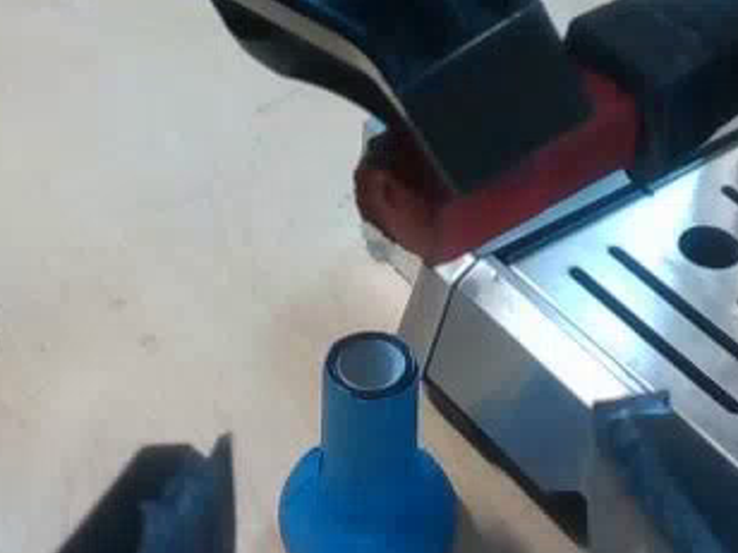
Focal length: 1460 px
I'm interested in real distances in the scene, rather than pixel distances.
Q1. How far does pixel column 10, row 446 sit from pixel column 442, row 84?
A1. 27.8 cm

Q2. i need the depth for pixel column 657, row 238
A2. 43.3 cm

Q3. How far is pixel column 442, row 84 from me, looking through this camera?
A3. 20.7 cm

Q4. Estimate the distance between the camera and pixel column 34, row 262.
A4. 50.5 cm

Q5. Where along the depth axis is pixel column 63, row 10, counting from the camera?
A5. 62.1 cm

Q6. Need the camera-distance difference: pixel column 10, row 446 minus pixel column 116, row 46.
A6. -15.7 cm

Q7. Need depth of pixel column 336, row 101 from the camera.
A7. 57.8 cm

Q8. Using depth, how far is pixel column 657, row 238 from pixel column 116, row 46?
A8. 26.8 cm

